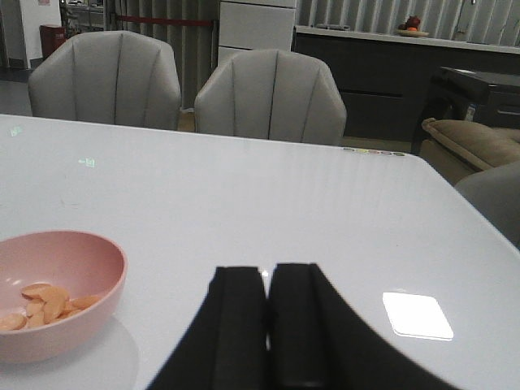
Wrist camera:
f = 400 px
Q1. How far does the bowl @ (49, 342) sit to either side of the jaws?
[a] right 14.8 centimeters
[b] left 14.8 centimeters
A1. [b]

Q2. lateral/vertical alignment correction for the ham @ (45, 305)
[a] right 18.9 centimeters, then up 14.9 centimeters
[b] right 18.9 centimeters, then down 14.9 centimeters
[c] left 18.9 centimeters, then down 14.9 centimeters
[d] left 18.9 centimeters, then up 14.9 centimeters
A2. [c]

Q3. Vertical misalignment, gripper frame, to the bowl @ (49, 342): how much and which way?
[a] up 12.8 centimeters
[b] down 12.8 centimeters
A3. [b]

Q4. How much more must the gripper move forward for its fingers to be level with the bowl @ (49, 342)?
[a] 12.4 centimeters
[b] 17.6 centimeters
A4. [a]

